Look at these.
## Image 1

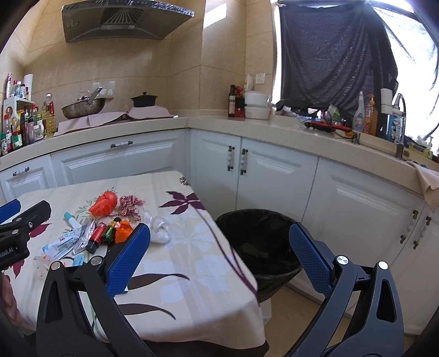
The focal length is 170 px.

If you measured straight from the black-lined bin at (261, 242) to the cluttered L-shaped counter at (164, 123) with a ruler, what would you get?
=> about 73.8 cm
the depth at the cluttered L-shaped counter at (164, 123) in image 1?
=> about 84.3 cm
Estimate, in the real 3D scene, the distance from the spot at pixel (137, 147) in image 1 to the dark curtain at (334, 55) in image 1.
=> about 137.8 cm
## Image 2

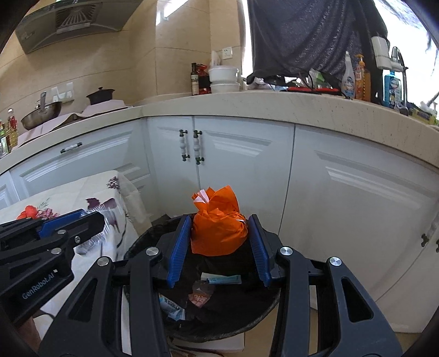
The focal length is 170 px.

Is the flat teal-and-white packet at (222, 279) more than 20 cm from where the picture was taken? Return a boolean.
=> true
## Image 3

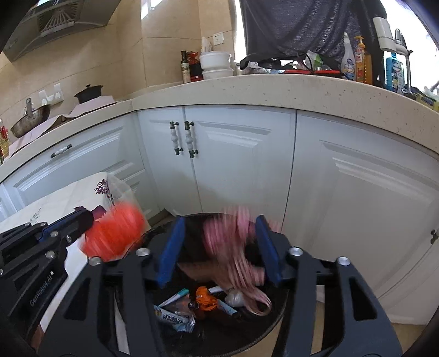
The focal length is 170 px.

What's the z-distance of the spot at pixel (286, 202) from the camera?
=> about 38.5 cm
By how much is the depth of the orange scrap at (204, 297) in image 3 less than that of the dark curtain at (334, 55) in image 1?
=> 44.3 cm
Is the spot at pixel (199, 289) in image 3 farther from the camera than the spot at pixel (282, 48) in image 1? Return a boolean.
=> false
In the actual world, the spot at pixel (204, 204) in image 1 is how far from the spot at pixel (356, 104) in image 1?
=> about 118.6 cm
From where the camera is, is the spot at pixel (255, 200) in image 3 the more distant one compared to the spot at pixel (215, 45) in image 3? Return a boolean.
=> false
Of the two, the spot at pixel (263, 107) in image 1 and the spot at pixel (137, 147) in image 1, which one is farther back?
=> the spot at pixel (263, 107) in image 1
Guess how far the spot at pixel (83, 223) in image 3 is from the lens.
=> about 10.2 cm
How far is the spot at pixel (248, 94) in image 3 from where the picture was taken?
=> about 29.7 cm
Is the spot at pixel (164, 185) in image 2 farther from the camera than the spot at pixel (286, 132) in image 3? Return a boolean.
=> true
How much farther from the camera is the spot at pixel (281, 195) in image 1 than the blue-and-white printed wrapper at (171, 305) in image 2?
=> 39.1 cm
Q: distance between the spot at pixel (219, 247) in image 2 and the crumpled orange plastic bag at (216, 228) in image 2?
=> about 1.5 cm
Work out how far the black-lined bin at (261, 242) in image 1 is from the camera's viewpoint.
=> about 51.9 cm
